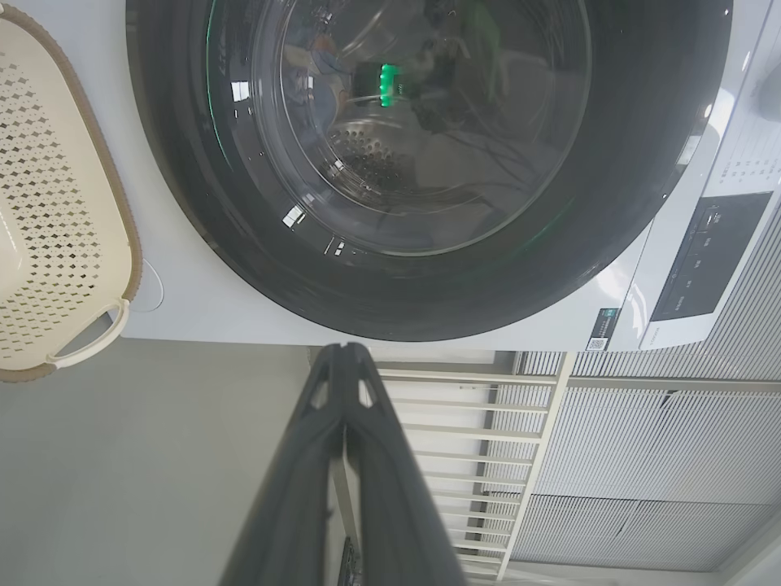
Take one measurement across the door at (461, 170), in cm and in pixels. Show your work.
Actual span ≈ 44.2 cm
Edges: (161, 170), (681, 170)
Apparent span = 681 - 161 = 520 px
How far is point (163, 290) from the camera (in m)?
0.517
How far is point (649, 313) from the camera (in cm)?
44.5
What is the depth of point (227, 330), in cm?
53.9
